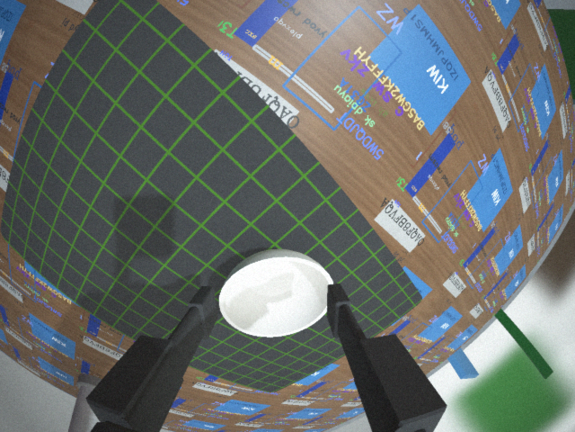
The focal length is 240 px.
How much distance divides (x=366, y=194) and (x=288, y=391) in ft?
1.127

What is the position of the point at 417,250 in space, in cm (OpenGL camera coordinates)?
(13.3, -3.5, -22.4)

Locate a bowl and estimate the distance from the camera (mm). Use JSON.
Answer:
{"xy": [275, 293], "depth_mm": 208}

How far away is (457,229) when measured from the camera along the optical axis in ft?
0.738

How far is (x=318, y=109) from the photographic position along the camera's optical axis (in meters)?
0.148

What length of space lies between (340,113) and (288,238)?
0.100 metres

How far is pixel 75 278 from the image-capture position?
0.558 feet

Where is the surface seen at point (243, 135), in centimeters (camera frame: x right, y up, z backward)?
(-2.8, 5.1, -14.7)

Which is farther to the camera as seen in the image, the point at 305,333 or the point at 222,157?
the point at 305,333

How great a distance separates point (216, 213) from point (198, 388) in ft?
0.982

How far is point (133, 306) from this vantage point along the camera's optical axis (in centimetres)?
19.5

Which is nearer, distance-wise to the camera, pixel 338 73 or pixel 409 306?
pixel 338 73

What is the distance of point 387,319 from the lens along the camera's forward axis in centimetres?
27.1

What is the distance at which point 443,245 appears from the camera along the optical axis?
9.06 inches

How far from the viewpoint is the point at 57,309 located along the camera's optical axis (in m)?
0.183

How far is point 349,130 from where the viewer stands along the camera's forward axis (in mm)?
158

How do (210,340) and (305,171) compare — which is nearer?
(305,171)

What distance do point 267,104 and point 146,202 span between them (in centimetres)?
10.6
